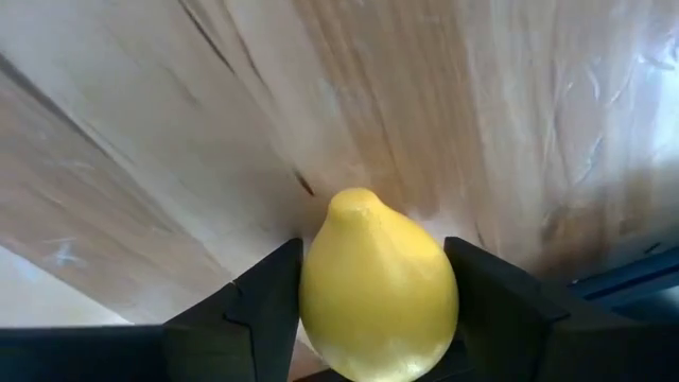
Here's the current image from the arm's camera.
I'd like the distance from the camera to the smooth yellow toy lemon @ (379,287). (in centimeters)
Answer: Somewhere near 8.3 cm.
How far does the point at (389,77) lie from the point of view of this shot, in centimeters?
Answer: The depth is 8.1 cm.
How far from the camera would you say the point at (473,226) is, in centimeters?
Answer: It's 12.3 cm away.
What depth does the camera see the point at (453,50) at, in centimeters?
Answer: Roughly 7.9 cm from the viewpoint.
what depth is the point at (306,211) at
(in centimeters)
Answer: Somewhere near 10.3 cm.
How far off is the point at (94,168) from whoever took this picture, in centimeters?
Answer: 8.3 cm, roughly.
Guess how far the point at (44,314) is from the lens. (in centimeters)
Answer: It's about 11.8 cm away.
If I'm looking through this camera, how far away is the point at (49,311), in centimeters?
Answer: The camera is 11.7 cm from the point at (49,311).
